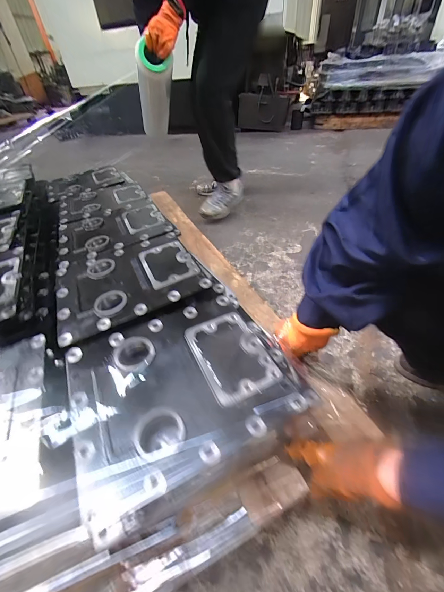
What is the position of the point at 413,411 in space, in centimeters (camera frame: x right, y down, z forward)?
(41.2, 24.8, 56.0)

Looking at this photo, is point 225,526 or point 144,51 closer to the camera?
point 225,526

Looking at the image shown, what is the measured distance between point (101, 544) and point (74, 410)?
142mm

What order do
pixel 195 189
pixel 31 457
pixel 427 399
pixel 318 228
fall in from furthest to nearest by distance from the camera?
pixel 195 189
pixel 318 228
pixel 427 399
pixel 31 457

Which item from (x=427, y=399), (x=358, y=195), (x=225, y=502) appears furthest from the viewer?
(x=427, y=399)

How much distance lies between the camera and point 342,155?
226.0cm

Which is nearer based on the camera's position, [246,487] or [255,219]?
[246,487]

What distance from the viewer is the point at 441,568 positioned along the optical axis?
1.257 feet

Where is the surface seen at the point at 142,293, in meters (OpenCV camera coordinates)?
(-0.133, -0.004, 0.434)

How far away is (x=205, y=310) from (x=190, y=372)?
0.360ft

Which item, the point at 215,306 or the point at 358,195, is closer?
the point at 358,195

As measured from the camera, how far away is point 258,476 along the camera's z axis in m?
0.36

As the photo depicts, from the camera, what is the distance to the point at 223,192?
1218 mm

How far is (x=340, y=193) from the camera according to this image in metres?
1.62

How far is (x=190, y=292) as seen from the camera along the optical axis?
42.5cm

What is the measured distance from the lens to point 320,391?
46.0 centimetres

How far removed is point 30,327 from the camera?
1.369 ft

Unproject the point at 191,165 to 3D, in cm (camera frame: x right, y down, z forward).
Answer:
(-27.8, -118.6, 235.3)

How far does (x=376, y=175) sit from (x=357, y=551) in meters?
0.54

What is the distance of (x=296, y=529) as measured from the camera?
421mm

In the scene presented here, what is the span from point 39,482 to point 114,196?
727 mm

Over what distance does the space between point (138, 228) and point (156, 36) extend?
0.60m

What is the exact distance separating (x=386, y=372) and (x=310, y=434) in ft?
1.05
